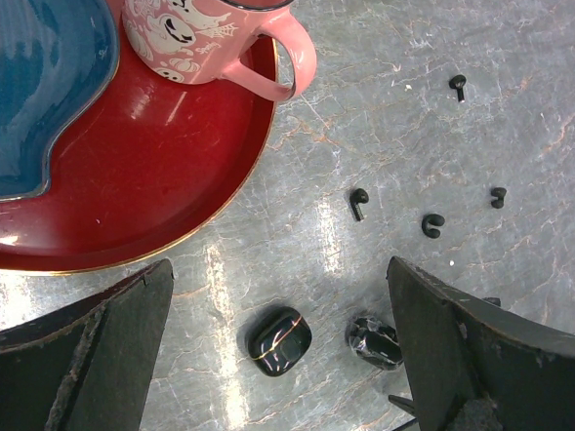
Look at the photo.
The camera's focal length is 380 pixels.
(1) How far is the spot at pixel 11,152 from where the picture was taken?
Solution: 21.5 cm.
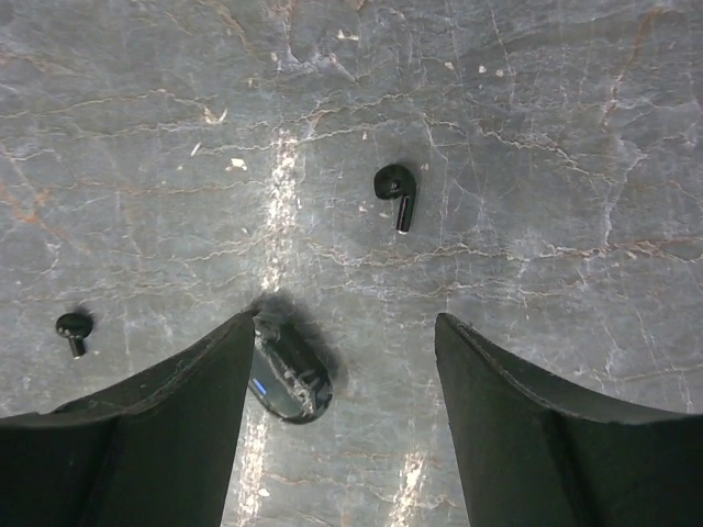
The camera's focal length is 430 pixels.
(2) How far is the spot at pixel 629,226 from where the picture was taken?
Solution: 18.1 cm.
